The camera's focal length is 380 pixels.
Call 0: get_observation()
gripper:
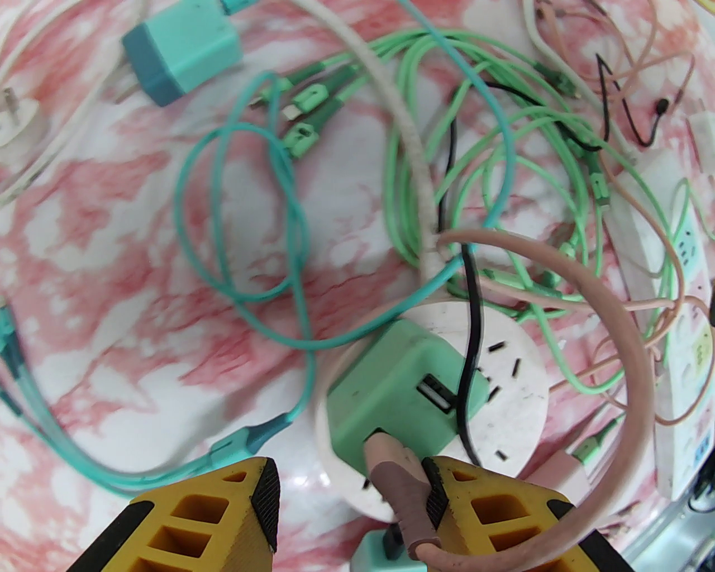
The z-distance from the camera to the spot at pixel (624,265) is 0.18 m.
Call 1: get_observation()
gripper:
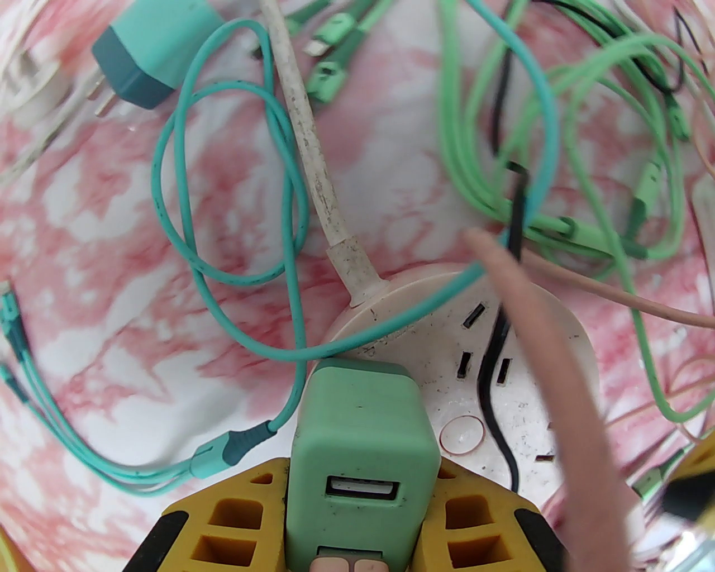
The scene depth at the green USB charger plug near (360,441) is 0.06 m.
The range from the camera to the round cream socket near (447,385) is 0.10 m.
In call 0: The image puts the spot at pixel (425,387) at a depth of 0.10 m.
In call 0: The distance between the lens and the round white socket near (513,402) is 0.14 m.
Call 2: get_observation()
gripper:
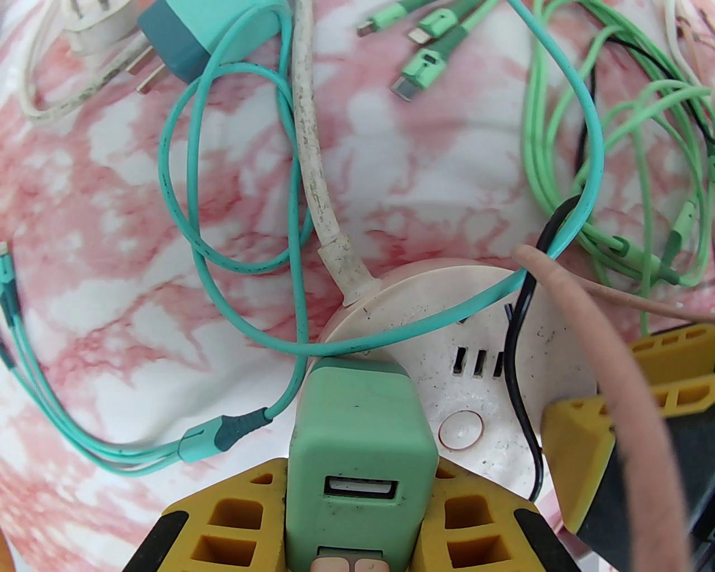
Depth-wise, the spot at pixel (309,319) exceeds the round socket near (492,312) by 0.03 m.
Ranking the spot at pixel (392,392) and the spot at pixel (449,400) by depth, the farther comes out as the spot at pixel (449,400).
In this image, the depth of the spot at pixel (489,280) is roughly 0.10 m.
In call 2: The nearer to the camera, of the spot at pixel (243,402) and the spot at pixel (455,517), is the spot at pixel (455,517).
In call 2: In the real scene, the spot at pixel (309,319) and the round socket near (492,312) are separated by 0.06 m, point to point.
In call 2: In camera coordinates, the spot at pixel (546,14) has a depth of 0.11 m.
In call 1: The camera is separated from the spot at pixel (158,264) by 0.13 m.
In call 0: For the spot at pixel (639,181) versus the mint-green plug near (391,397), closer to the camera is the mint-green plug near (391,397).
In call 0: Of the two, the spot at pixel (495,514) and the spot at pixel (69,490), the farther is the spot at pixel (69,490).
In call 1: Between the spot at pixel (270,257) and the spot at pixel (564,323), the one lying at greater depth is the spot at pixel (270,257).
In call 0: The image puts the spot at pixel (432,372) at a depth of 0.10 m.
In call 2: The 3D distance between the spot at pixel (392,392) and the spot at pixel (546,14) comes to 0.16 m.
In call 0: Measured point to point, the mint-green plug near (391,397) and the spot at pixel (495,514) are 0.04 m apart.
